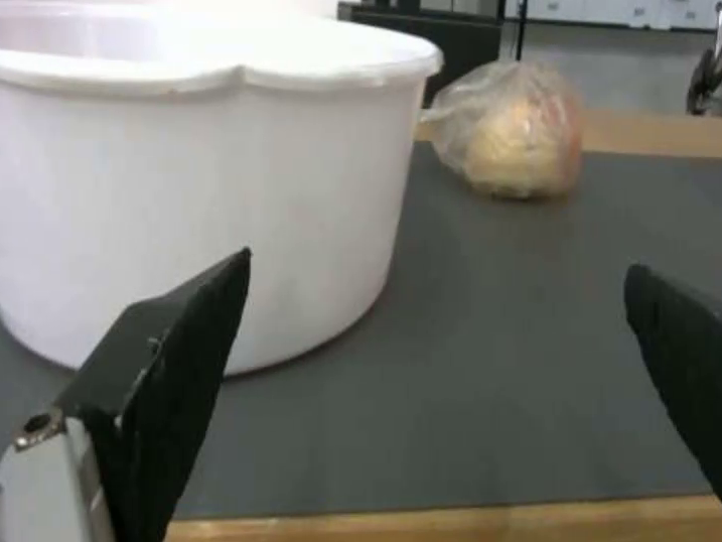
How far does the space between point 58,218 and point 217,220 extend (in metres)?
0.051

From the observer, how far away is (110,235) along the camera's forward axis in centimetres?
16.8

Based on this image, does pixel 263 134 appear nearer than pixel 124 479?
No

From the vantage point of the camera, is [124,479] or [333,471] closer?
[124,479]

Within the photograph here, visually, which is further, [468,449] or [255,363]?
[255,363]

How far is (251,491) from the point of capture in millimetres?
161

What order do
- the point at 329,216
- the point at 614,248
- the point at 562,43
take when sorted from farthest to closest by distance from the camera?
the point at 562,43
the point at 614,248
the point at 329,216

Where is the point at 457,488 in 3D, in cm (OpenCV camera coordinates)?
(3.3, 5.5, 16.3)

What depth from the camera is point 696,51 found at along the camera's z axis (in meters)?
2.836

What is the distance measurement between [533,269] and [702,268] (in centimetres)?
11.7

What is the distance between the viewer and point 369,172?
19.6cm

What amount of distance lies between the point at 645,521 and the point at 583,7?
293.7 centimetres

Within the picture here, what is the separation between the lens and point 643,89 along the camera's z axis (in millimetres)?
2916

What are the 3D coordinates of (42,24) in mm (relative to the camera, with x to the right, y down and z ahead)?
(-175, -102, 283)

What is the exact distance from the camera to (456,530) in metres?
0.154

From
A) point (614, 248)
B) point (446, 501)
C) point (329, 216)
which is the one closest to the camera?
point (446, 501)

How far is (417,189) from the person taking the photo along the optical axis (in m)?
0.391

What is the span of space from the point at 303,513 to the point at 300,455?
1.9cm

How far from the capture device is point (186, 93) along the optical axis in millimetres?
147

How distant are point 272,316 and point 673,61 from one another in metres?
3.452

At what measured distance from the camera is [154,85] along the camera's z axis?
0.466 feet

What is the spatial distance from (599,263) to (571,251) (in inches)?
0.75

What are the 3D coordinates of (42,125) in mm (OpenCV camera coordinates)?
(-94, -32, 152)
